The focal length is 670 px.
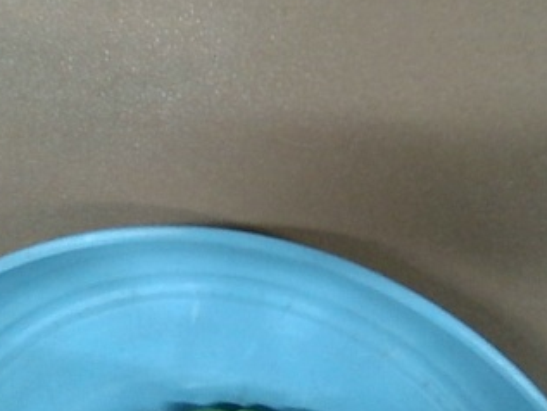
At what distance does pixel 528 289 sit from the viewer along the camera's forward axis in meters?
0.16

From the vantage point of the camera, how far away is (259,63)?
15.6 centimetres

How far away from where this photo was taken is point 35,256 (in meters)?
0.14

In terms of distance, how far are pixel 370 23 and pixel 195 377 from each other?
0.09m

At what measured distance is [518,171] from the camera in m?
0.15

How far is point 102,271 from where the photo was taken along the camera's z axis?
0.15 m

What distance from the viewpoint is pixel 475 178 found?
15.4 cm

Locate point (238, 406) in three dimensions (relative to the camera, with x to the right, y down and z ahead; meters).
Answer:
(-0.008, 0.049, 0.161)

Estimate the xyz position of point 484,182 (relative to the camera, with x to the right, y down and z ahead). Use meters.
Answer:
(0.048, -0.005, 0.154)

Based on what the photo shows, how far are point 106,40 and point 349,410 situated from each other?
10.5cm

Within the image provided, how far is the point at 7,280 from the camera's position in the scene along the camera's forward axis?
0.477 ft

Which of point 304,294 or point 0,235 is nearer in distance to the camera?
point 304,294

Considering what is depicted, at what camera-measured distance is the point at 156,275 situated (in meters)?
0.15

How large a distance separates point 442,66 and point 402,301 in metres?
0.06

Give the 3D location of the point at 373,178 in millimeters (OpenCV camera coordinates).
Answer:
(23, -6, 157)

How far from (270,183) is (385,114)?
0.03 m

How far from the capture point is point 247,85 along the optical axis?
0.16 m

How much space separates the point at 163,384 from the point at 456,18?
0.11 metres
